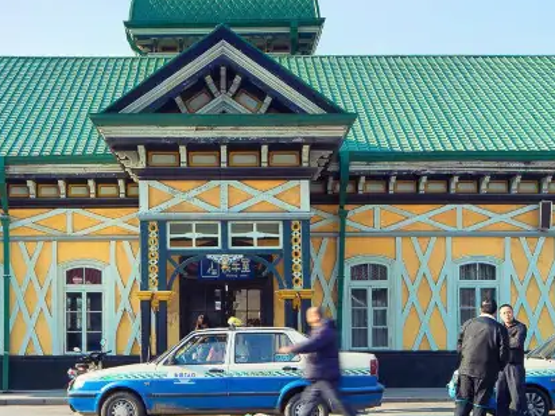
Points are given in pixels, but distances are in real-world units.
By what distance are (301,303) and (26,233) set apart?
17.6ft

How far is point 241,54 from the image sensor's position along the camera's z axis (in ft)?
55.7

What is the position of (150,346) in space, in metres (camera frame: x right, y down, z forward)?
(-2.10, 2.27, 17.06)

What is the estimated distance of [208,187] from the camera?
1728cm

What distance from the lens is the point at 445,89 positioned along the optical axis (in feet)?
72.6

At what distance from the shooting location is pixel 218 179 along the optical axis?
17282 mm

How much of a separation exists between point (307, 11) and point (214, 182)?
9812 millimetres

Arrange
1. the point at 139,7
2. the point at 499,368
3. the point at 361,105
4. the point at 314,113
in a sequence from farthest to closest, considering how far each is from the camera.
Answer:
the point at 139,7, the point at 361,105, the point at 314,113, the point at 499,368

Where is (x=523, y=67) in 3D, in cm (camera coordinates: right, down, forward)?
(556, -318, 2337)

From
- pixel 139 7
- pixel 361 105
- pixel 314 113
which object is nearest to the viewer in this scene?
pixel 314 113

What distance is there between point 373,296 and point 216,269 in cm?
337

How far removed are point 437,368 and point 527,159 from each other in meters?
4.10

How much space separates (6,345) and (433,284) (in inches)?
306

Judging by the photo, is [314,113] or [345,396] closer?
[345,396]

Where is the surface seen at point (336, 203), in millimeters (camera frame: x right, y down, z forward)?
(1075, -79, 19035)

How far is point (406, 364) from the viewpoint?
61.9 ft

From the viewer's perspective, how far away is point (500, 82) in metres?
22.5

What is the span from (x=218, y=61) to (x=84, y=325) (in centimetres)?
556

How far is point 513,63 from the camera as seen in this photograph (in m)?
23.6

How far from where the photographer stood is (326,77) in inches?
896

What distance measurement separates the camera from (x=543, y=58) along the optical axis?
2380 centimetres

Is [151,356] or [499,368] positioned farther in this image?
[151,356]

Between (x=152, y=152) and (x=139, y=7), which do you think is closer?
(x=152, y=152)
